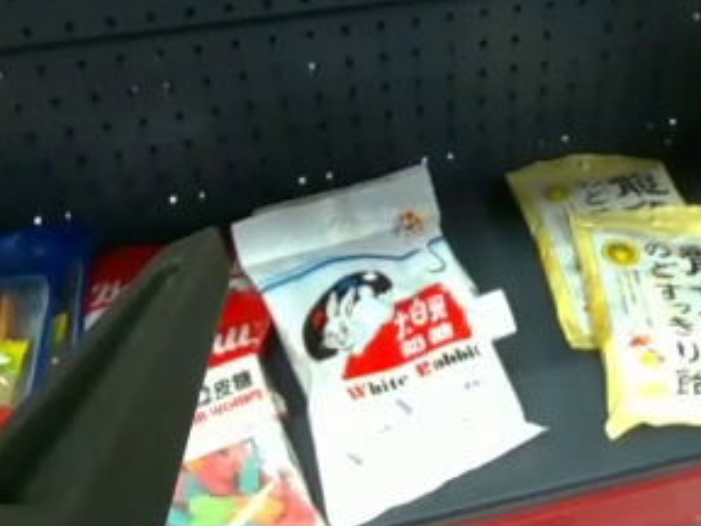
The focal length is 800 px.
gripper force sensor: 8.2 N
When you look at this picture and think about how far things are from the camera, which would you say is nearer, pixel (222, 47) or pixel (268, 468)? Pixel (268, 468).
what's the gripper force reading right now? 8.2 N
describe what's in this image Several bags of candy lie on a dark store shelf in front of a black pegboard, with a dark gripper finger in the foreground.
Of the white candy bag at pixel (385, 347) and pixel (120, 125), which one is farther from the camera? Pixel (120, 125).
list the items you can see candy bags, shelf, pegboard, dark gripper finger
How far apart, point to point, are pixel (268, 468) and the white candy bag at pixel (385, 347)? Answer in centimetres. About 9.9 centimeters.
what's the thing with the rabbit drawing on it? a bag of White Rabbit candy
